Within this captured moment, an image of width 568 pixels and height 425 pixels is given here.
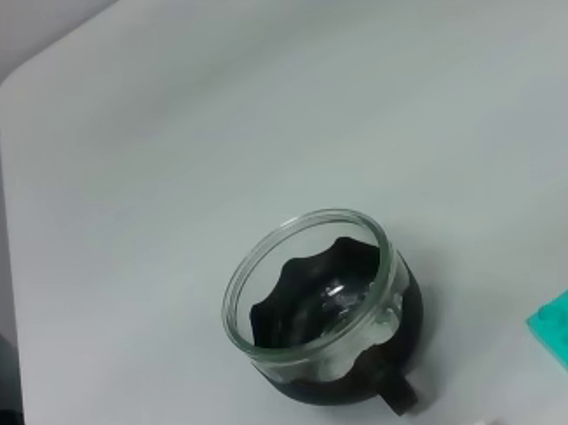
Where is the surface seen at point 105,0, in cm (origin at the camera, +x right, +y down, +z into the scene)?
(-13.5, -16.1, 80.8)

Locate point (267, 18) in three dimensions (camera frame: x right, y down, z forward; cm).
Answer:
(-1.1, -12.4, 67.6)

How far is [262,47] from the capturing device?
655 mm

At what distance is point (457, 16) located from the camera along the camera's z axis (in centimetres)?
57.2

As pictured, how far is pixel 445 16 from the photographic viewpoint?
57.8cm

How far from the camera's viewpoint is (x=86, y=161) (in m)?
0.675

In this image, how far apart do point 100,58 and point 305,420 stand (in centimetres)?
40.0

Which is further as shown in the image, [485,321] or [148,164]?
[148,164]

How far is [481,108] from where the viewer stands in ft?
1.679

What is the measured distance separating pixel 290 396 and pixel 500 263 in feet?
0.342

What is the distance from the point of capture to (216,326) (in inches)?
20.00

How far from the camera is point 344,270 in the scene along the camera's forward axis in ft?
1.482

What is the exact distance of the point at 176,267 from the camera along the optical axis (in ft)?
1.818

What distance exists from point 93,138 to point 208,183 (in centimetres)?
13.2

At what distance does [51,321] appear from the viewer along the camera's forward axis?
582mm

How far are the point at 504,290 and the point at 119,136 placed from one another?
1.051 feet

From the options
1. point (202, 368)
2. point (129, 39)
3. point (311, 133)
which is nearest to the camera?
point (202, 368)

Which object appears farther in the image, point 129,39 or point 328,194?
point 129,39

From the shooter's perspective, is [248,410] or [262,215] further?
[262,215]

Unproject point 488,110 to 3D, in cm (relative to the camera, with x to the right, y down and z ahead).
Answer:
(9.9, -4.9, 50.8)

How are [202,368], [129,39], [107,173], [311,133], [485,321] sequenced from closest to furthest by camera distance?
[485,321]
[202,368]
[311,133]
[107,173]
[129,39]

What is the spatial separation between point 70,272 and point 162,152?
91 millimetres

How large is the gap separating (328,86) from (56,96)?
247mm
